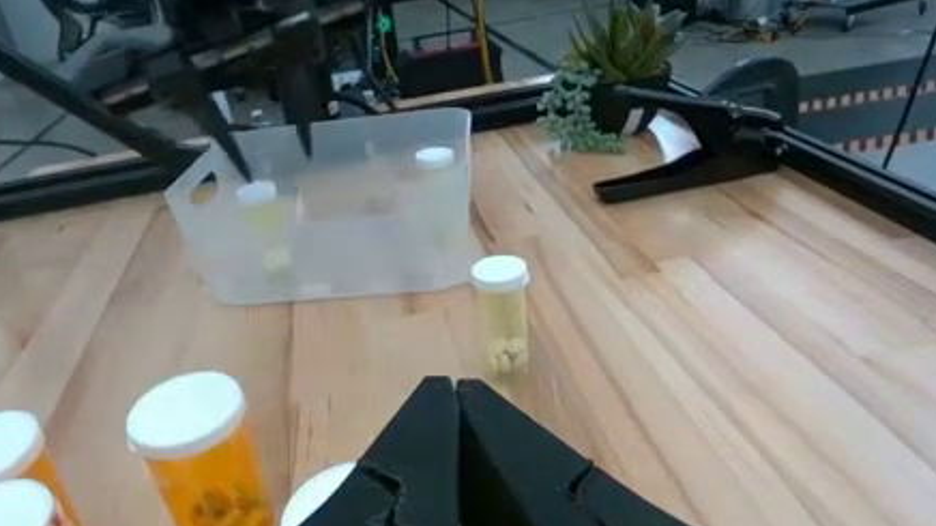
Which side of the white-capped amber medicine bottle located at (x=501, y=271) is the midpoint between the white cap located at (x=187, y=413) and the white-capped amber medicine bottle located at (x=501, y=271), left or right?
left
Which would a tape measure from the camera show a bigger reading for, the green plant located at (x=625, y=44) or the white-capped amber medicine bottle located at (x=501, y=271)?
the green plant
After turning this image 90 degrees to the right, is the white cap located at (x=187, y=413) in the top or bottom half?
top
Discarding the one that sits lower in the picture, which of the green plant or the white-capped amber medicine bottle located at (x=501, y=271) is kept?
the green plant
